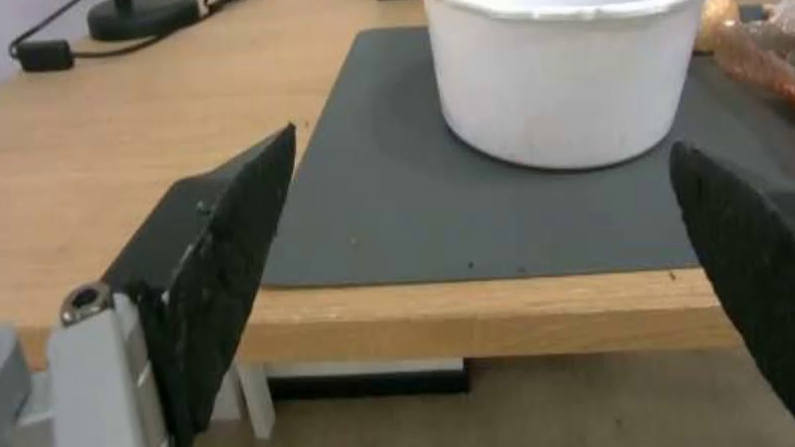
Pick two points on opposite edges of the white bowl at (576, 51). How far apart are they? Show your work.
Physical size ≈ 17.4 cm
Edges: (433, 51), (691, 51)
Size in pixels = 691 - 433 = 258 px
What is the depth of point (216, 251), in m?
0.088
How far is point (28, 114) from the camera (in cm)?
47.9
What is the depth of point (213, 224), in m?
0.087
